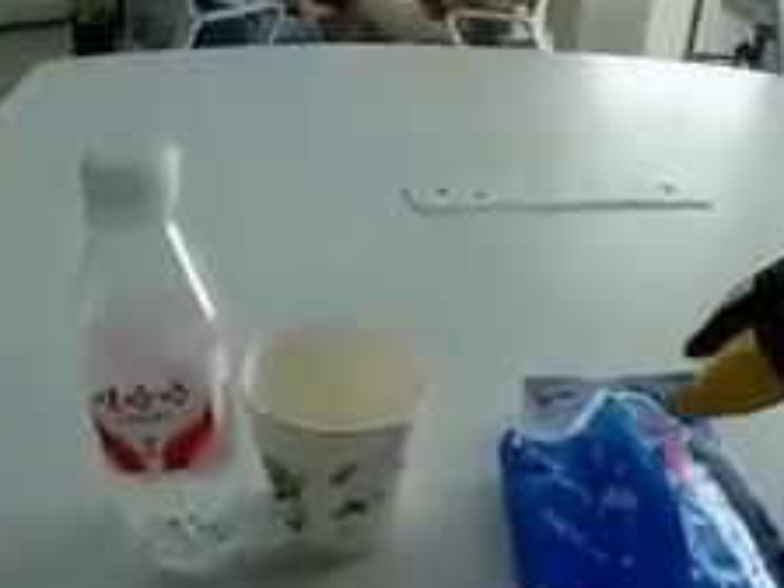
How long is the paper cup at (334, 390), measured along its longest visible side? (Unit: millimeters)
88 mm.

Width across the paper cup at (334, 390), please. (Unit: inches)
2.4 in.

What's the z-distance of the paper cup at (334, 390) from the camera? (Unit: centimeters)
29.6 cm.

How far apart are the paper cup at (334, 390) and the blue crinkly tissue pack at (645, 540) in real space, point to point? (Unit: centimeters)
14.3 cm.

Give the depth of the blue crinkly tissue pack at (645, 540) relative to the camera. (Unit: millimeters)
294 mm.

